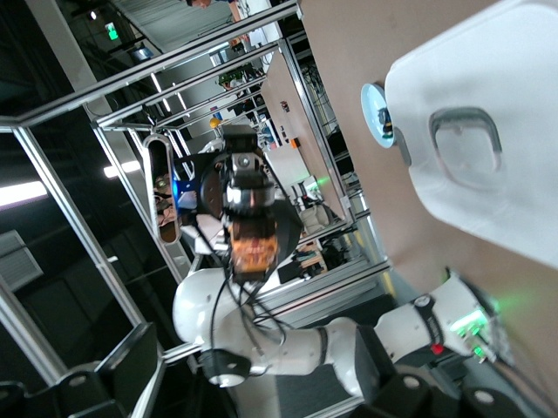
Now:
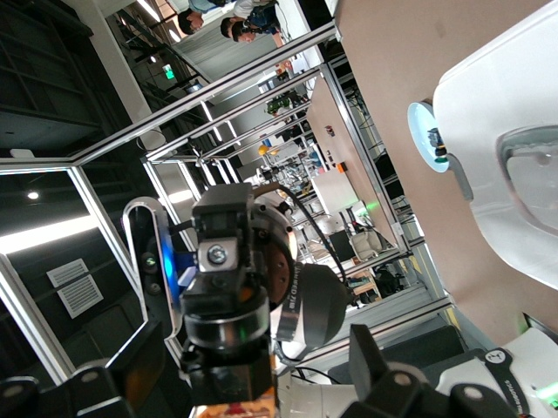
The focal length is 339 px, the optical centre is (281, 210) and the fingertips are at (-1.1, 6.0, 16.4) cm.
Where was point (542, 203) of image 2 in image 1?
[457, 164]
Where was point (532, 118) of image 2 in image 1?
[454, 100]
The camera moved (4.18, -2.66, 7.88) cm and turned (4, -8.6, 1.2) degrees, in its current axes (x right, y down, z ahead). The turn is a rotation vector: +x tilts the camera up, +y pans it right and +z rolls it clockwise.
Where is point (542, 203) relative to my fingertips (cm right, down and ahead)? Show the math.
Same point in image 1: (457, 164)
Lens distortion: small
Corrected for the turn = (457, 164) rotated by (-4, 8.6, -1.2) degrees = (525, 180)
Disparity in y = 180 − 203 = -23 px
Pixels from centre = 180 − 210 = -30 px
Depth = (focal length × move down − pixels from centre × move ahead) ÷ disparity = (339 × (-2.66) − (-30) × 7.88) ÷ (-23) = (-901.74 − (-236.4)) ÷ (-23) = -665.34 ÷ (-23) = 28.9 cm
Right of the camera ≈ 22.6 cm
Down from the camera ≈ -0.6 cm
Offset = (right, down, depth) − fingertips = (22.6, -0.6, 28.9) − (-1.1, 6.0, 16.4) = (23.7, -6.6, 12.5) cm
Between the fingers? no
